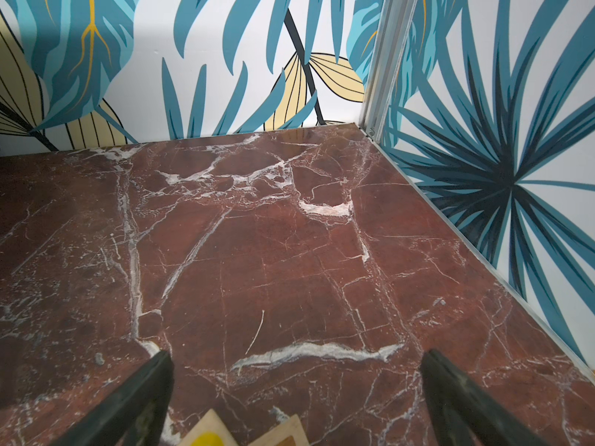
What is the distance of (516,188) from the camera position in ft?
0.896

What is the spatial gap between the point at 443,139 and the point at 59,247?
0.469 meters

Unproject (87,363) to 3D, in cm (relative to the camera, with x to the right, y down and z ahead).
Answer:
(-14.9, 9.3, 17.9)

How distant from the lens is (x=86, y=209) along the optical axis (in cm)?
27.8

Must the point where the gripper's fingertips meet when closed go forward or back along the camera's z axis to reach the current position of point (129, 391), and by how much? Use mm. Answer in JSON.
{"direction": "back", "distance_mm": 22}

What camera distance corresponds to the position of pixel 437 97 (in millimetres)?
352

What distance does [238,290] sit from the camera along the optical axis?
223mm

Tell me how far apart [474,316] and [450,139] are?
0.227m

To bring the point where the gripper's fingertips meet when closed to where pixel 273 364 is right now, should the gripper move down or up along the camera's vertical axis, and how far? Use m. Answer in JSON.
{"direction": "down", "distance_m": 0.047}

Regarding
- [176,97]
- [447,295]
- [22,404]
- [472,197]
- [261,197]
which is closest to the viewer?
[22,404]

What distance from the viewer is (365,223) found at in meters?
0.285

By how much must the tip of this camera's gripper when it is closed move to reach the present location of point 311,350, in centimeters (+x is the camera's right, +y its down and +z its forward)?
(1.1, 4.1, 9.7)

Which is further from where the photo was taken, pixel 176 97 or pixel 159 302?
pixel 176 97

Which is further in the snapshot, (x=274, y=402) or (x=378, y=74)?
(x=378, y=74)

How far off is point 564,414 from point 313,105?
45.2cm

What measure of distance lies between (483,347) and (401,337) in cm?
6.5

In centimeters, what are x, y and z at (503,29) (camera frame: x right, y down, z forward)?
(21.4, -18.8, 25.8)

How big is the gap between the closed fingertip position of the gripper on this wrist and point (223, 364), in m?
0.113

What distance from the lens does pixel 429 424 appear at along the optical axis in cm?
16.6

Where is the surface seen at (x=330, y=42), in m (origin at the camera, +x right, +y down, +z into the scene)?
(0.052, -0.269, 0.396)

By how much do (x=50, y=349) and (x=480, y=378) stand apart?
31.5cm

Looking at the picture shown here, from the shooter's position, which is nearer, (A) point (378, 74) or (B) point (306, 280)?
(B) point (306, 280)

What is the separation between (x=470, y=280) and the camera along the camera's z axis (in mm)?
242

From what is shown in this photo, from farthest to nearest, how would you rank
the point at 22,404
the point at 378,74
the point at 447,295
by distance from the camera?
the point at 378,74 → the point at 447,295 → the point at 22,404

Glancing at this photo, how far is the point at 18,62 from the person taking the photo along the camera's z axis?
0.308 m

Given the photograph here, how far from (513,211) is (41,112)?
618mm

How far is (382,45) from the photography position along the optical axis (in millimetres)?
406
